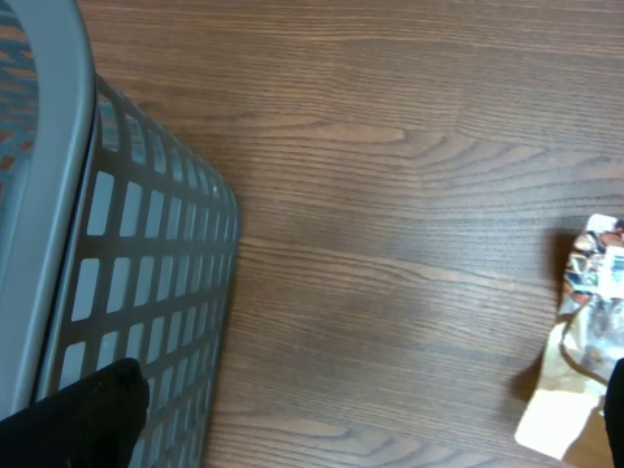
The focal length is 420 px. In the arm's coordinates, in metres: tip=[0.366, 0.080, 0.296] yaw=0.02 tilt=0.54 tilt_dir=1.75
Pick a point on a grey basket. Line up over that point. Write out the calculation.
Grey basket: pixel (89, 220)
Spot straight below the gripper: (384, 296)
Offset right in the image ≈ -0.111 m
Offset up in the image ≈ 0.044 m
Image right, in the arm's axes = (cos(yaw), sin(yaw)) = (cos(0.02), sin(0.02)) = (1.000, 0.020)
Image up, in the arm's axes = (-sin(yaw), cos(yaw)) = (-0.020, 1.000)
Move = offset right · image right + offset up · image up = -0.111 · (1.000, 0.020) + 0.044 · (-0.020, 1.000) = (-0.112, 0.042) m
Goal = tip + move = (0.366, 0.080) + (-0.112, 0.042) = (0.254, 0.122) m
Length of the move = √((-0.112)² + 0.042²) = 0.120 m
Lined up before moving (within 0.02 m)? 0.120 ≥ 0.02, so no
